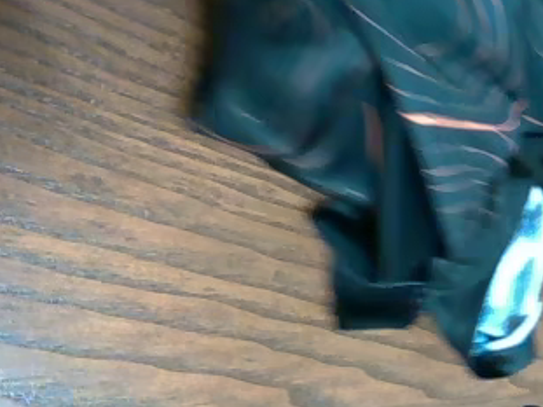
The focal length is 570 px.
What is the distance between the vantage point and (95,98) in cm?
17.6

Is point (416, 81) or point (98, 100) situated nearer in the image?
point (98, 100)

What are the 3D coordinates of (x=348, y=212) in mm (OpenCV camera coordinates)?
(33, 4, 238)

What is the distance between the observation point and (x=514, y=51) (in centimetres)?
24.2

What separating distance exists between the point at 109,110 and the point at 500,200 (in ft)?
0.594

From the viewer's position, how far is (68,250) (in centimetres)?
17.7

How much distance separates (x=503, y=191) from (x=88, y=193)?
7.40 inches

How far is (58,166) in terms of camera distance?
17.2 cm

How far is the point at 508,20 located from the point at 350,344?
0.519 ft

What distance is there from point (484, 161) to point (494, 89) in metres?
0.032

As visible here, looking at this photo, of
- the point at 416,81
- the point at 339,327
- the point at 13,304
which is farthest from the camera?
the point at 339,327

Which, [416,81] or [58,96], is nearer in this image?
[58,96]

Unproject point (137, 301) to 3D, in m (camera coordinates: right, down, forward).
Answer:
(-0.044, 0.033, 0.191)

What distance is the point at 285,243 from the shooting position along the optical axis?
224 millimetres

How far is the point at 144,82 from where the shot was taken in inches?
7.25

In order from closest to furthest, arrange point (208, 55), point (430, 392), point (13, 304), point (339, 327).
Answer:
1. point (13, 304)
2. point (208, 55)
3. point (339, 327)
4. point (430, 392)

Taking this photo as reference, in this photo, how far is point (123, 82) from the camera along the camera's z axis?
18.0cm

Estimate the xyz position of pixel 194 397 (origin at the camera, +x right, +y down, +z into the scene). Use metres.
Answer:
(-0.028, 0.071, 0.208)

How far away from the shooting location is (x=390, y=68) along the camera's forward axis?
0.214 meters

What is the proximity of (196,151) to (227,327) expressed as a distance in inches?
2.62

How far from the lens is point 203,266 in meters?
0.204

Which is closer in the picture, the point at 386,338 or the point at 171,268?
the point at 171,268

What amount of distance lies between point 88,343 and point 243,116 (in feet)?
0.294
